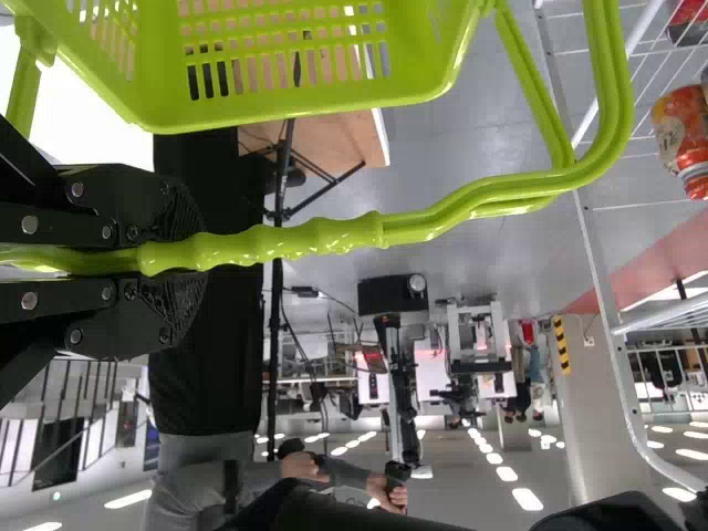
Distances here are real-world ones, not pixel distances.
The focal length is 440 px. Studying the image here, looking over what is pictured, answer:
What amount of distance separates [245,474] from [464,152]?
4.670 feet

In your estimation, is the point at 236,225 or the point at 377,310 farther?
the point at 377,310

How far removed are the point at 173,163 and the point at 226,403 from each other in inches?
25.77

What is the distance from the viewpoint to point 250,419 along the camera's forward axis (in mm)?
1189

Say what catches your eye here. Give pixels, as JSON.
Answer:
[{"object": "basket", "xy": [276, 116]}]

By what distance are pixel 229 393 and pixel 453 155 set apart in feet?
4.21

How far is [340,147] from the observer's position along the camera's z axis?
148.2 cm

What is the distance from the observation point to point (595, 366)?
16.958 ft

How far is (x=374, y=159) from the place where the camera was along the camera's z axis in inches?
61.65

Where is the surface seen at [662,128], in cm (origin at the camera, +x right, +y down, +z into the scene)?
(36.9, -15.9, 51.4)

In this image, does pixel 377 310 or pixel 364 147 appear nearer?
pixel 364 147

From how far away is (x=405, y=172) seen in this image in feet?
6.35

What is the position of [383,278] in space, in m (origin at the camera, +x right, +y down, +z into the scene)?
(0.237, 0.134, 3.432)

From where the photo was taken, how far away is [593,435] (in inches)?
195.91

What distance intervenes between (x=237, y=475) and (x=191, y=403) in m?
0.21

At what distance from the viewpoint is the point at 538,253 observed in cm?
316.2

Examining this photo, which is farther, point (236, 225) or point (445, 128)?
point (445, 128)

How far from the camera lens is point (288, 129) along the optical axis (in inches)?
45.34
